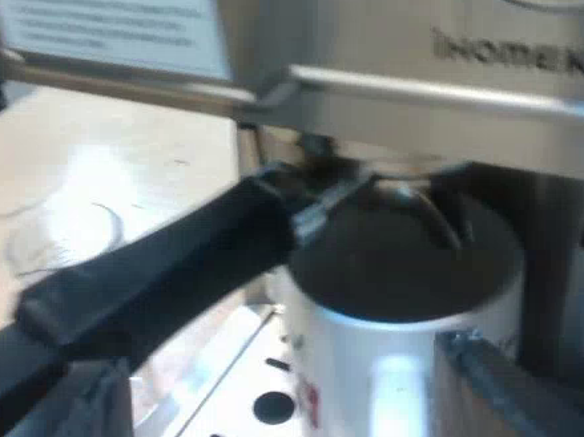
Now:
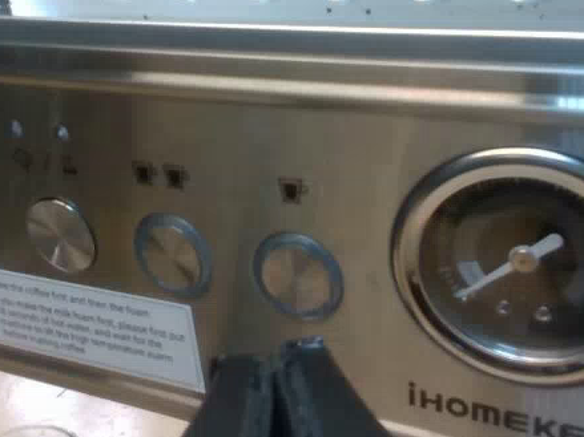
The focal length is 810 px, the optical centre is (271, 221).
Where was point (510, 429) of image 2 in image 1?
[541, 69]
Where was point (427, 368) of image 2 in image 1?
[452, 8]
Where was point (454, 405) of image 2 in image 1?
[481, 49]
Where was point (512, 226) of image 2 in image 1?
out of view
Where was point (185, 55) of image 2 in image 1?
out of view
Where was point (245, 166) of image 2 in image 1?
out of view
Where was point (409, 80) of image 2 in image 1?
out of view
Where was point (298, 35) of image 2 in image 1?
out of view
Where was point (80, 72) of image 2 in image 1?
out of view
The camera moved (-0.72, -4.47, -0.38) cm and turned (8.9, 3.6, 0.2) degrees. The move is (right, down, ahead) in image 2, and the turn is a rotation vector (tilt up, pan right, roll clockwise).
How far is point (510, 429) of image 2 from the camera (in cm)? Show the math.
Match in image 1: (541, 69)
Lens distortion: small
Without the rotation = (541, 69) rotated by (-8.9, -3.6, -0.2) degrees = (481, 197)
Disparity in y = 197 - 429 = -232 px
Pixels from centre = 197 - 221 = -24 px
Depth = (focal length × move down - pixels from centre × move ahead) / disparity = (810 × (-4.47) - (-24) × (-0.38)) / (-232) = (-3620.7 - 9.12) / (-232) = -3629.82 / (-232) = 15.6 cm
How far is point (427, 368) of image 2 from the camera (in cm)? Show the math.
Match in image 1: (452, 8)
Lens distortion: small
Without the rotation = (452, 8) rotated by (-8.9, -3.6, -0.2) degrees = (394, 139)
Disparity in y = 139 - 368 = -229 px
Pixels from centre = 139 - 221 = -82 px
Depth = (focal length × move down - pixels from centre × move ahead) / disparity = (810 × (-4.47) - (-82) × (-0.38)) / (-229) = (-3620.7 - 31.16) / (-229) = -3651.86 / (-229) = 15.9 cm
